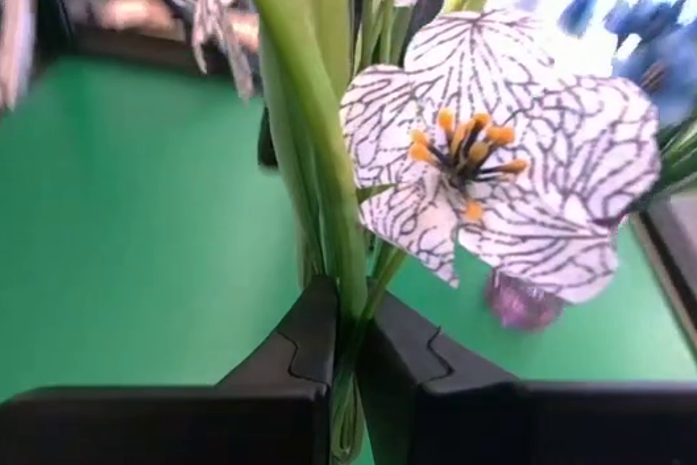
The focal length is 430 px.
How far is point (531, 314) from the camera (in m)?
0.358
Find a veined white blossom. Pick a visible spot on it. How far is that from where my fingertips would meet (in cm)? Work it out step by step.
Where the fingertips would meet: at (352, 297), depth ≈ 10.9 cm
Veined white blossom: at (510, 145), depth ≈ 7.5 cm
Ahead = object depth - fingertip depth = 7.5 - 10.9 = -3.4 cm
Right of the fingertips ≈ 2.4 cm
Down from the fingertips ≈ -3.2 cm
Total distance = √(ahead² + right² + down²) = √((-3.4)² + 2.4² + (-3.2)²) = 5.2 cm
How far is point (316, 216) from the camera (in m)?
0.096
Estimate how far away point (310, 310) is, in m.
0.083
